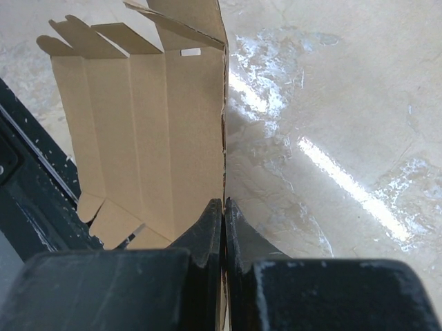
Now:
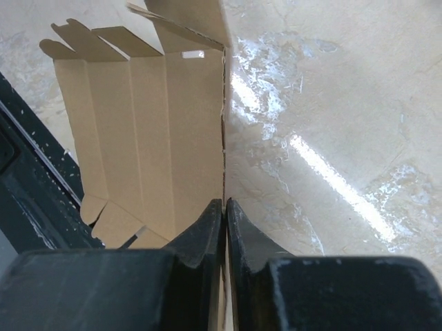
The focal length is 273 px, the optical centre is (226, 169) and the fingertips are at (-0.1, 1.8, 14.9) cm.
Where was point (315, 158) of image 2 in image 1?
[320, 155]
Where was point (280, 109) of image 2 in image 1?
[281, 106]
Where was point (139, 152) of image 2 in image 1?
[138, 150]
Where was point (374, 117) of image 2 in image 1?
[380, 110]
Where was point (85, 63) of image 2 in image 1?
[83, 60]
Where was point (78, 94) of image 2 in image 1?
[76, 92]
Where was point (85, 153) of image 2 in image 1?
[83, 151]
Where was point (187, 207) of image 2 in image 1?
[185, 206]
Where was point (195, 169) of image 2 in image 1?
[192, 168]
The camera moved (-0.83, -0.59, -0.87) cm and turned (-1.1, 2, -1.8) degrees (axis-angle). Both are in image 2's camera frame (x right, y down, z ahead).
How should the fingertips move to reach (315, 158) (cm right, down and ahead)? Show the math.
Match in image 1: (320, 155)
Lens distortion: small
Without the rotation = (320, 155) rotated by (1.1, -2, 1.8) degrees = (310, 153)
Parallax in x = 310 - 315 = -5 px, too small to triangulate
Depth by eye ≈ 30.9 cm
Right of the camera = (x - centre x) * depth / focal length = (315 - 226) * 30.9 / 273 = 10.1 cm
Down from the camera = (y - centre y) * depth / focal length = (158 - 169) * 30.9 / 273 = -1.2 cm
Offset = (right, down, depth) - fingertips = (10.1, -1.2, 30.9) - (-0.1, 1.8, 14.9) = (10.2, -3.0, 16.0) cm
If I closed now, would that point be between the fingertips? no
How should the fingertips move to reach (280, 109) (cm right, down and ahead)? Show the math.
Match in image 1: (281, 106)
Lens distortion: small
Without the rotation = (281, 106) rotated by (1.1, -2, 1.8) degrees = (273, 102)
Parallax in x = 273 - 280 = -7 px, too small to triangulate
Depth by eye ≈ 31.8 cm
Right of the camera = (x - centre x) * depth / focal length = (280 - 226) * 31.8 / 273 = 6.3 cm
Down from the camera = (y - centre y) * depth / focal length = (109 - 169) * 31.8 / 273 = -7.0 cm
Offset = (right, down, depth) - fingertips = (6.3, -7.0, 31.8) - (-0.1, 1.8, 14.9) = (6.4, -8.8, 16.9) cm
If I closed now, would that point be between the fingertips? no
